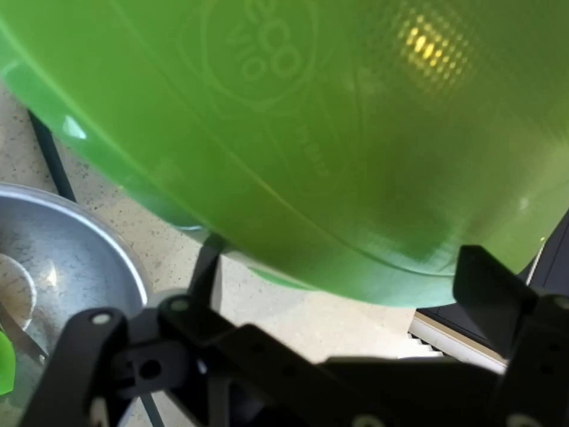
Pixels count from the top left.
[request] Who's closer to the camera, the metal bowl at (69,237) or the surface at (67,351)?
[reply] The surface at (67,351)
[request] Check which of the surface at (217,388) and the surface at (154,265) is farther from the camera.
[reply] The surface at (154,265)
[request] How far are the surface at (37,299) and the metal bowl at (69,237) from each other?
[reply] 56mm
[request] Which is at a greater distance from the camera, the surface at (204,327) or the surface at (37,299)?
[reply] The surface at (37,299)
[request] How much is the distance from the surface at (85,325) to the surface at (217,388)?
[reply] 35mm
